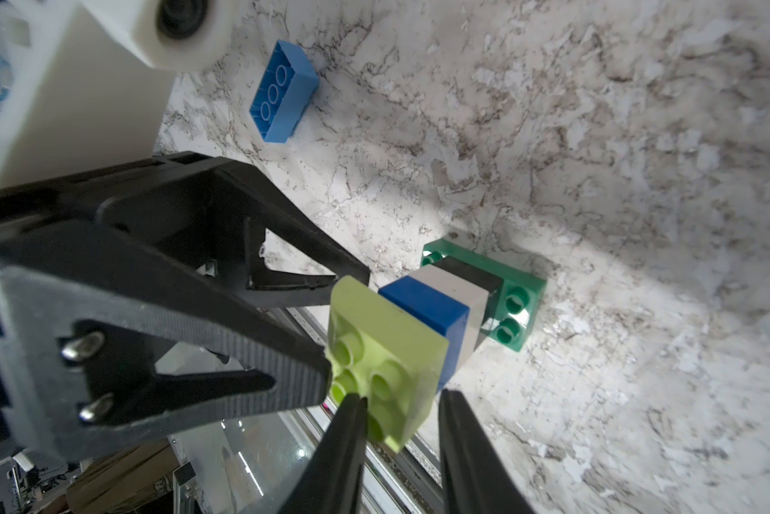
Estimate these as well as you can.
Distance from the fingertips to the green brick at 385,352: 0.8 inches.
